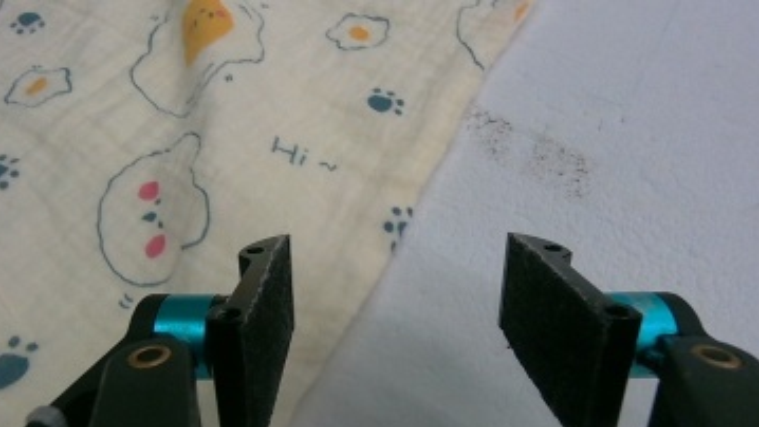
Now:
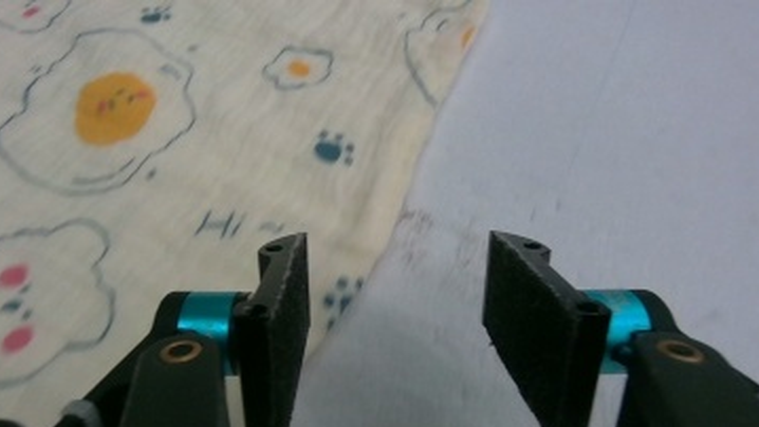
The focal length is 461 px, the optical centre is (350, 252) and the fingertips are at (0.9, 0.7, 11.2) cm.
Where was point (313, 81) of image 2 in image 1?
[371, 44]
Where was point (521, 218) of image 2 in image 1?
[589, 128]
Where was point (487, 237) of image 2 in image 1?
[560, 140]
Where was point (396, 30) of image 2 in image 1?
[452, 4]
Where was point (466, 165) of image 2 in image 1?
[537, 89]
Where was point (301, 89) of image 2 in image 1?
[359, 51]
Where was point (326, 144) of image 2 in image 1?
[378, 98]
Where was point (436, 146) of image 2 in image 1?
[507, 78]
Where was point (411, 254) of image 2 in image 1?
[494, 149]
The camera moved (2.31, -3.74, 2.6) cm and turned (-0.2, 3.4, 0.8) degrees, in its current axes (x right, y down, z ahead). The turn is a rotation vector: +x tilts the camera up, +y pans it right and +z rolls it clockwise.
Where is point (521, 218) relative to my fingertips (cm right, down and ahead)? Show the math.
Same point in image 1: (589, 128)
Lens distortion: small
Without the rotation = (589, 128) rotated by (0.2, -3.4, -0.8) degrees = (554, 127)
Parallax in y = 127 - 218 = -91 px
Pixels from centre = 127 - 252 = -125 px
Depth = (focal length * move down - pixels from centre * move ahead) / parallax = (461 * (-3.74) - (-125) * 2.6) / (-91) = (-1724.14 - (-325)) / (-91) = -1399.14 / (-91) = 15.4 cm
Right of the camera = (x - centre x) * depth / focal length = (521 - 350) * 15.4 / 461 = 5.7 cm
Down from the camera = (y - centre y) * depth / focal length = (218 - 252) * 15.4 / 461 = -1.1 cm
Offset = (right, down, depth) - fingertips = (5.7, -1.1, 15.4) - (0.9, 0.7, 11.2) = (4.8, -1.8, 4.2) cm
Would closing now pinch that exact spot? no
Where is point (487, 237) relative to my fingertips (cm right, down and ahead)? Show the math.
Same point in image 1: (560, 140)
Lens distortion: small
Without the rotation = (560, 140) rotated by (0.2, -3.4, -0.8) degrees = (526, 138)
Parallax in y = 138 - 237 = -99 px
Pixels from centre = 138 - 252 = -114 px
Depth = (focal length * move down - pixels from centre * move ahead) / parallax = (461 * (-3.74) - (-114) * 2.6) / (-99) = (-1724.14 - (-296.4)) / (-99) = -1427.74 / (-99) = 14.4 cm
Right of the camera = (x - centre x) * depth / focal length = (487 - 350) * 14.4 / 461 = 4.3 cm
Down from the camera = (y - centre y) * depth / focal length = (237 - 252) * 14.4 / 461 = -0.5 cm
Offset = (right, down, depth) - fingertips = (4.3, -0.5, 14.4) - (0.9, 0.7, 11.2) = (3.4, -1.2, 3.2) cm
Would closing now pinch that exact spot? no
